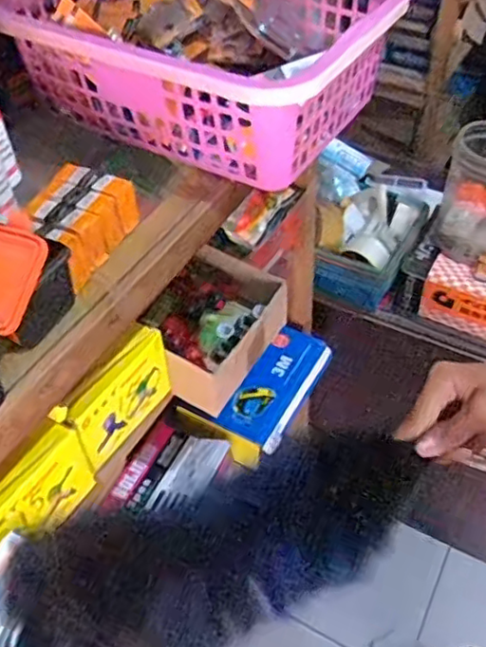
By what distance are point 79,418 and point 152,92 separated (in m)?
0.347

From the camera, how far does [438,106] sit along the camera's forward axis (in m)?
1.719

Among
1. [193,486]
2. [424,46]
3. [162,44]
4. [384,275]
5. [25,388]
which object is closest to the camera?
[25,388]

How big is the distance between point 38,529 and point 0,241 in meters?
0.328

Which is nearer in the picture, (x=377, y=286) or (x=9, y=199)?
(x=9, y=199)

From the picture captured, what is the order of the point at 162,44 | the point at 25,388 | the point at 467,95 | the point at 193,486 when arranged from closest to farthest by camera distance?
1. the point at 25,388
2. the point at 162,44
3. the point at 193,486
4. the point at 467,95

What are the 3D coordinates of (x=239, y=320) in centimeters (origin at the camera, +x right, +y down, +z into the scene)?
(-0.3, -0.5, 88.3)

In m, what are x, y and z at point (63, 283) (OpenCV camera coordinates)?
(-0.152, -0.035, 0.546)

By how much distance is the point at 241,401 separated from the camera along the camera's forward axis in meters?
1.031

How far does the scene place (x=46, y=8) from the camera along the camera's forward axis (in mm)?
744

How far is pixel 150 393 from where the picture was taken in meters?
0.789

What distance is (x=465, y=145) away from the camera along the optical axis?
0.979 metres

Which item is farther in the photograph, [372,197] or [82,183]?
[372,197]

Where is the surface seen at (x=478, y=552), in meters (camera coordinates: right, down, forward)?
(0.560, 0.542, 1.479)

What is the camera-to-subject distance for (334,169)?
1.114m

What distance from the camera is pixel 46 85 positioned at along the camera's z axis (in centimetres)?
73.0

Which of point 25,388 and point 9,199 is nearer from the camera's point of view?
point 25,388

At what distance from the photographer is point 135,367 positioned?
2.409 ft

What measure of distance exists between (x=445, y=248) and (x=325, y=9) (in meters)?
0.478

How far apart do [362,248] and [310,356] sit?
0.208m

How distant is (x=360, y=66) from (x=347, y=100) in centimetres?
4.4

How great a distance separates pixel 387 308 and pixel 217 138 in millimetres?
579

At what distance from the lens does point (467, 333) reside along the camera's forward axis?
108.1 centimetres
